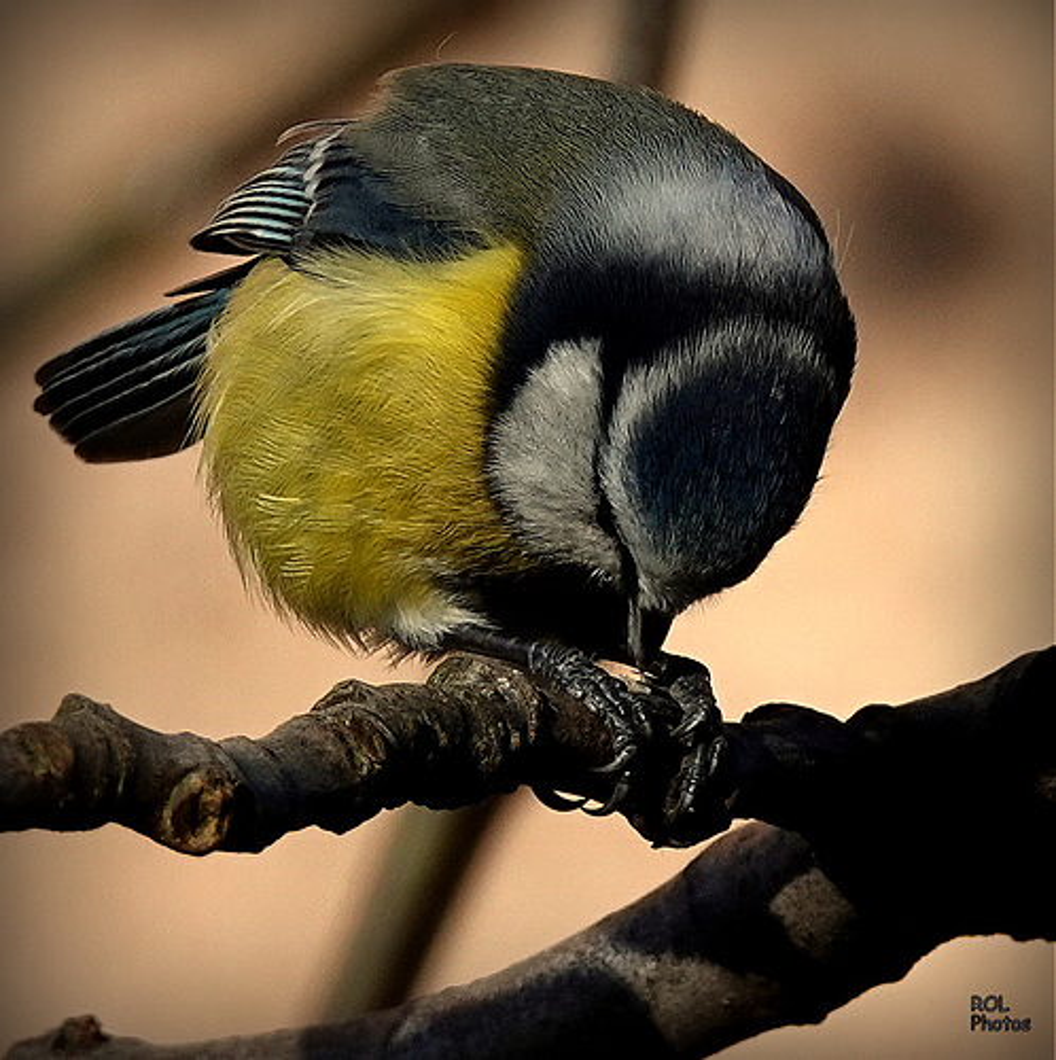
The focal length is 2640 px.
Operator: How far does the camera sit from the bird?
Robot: 23.7 centimetres
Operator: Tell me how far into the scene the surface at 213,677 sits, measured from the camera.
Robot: 29.1 centimetres
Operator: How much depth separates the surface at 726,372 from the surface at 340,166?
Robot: 3.8 centimetres
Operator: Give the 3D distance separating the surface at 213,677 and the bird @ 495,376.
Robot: 6.9 centimetres
